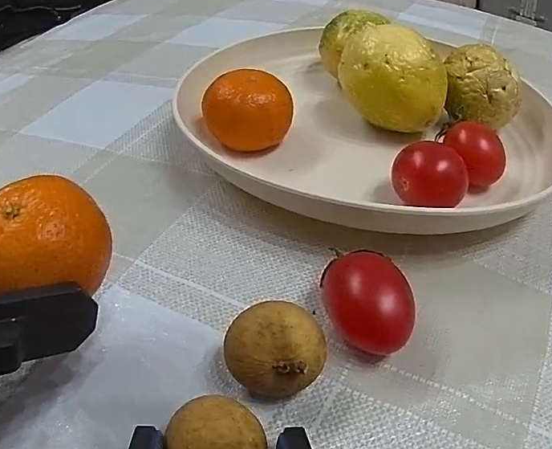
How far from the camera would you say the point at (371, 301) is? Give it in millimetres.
138 millimetres.
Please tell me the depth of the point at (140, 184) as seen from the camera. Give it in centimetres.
22.4 centimetres.
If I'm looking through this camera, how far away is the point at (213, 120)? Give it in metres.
0.219 metres.
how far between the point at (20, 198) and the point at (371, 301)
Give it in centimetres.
10.4 centimetres.
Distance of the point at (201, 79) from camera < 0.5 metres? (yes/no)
Yes.
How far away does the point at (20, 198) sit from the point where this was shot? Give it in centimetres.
12.6 centimetres.
